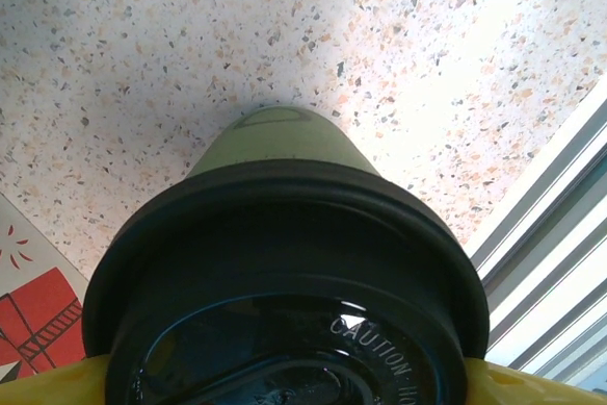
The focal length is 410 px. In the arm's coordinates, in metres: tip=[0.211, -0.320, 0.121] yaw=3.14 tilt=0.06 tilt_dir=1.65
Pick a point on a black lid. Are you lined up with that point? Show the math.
Black lid: at (286, 322)
Where the gripper would land: (286, 376)
Offset right in the image ≈ 0.000 m
Offset up in the image ≈ 0.026 m
Image right, in the arm's axes = (cos(yaw), sin(yaw)) = (cos(3.14), sin(3.14)) = (-1.000, 0.002)
Image up, in the arm's axes = (-sin(yaw), cos(yaw)) = (-0.002, -1.000)
Move = offset right × image right + offset up × image up = 0.000 × (-1.000, 0.002) + 0.026 × (-0.002, -1.000) = (0.000, -0.026) m
New position = tip + move = (0.211, -0.320) + (0.000, -0.026) = (0.211, -0.346) m
Length of the move = √(0.000² + (-0.026)²) = 0.026 m
Lined up (within 0.02 m)? 0.026 ≥ 0.02, so no
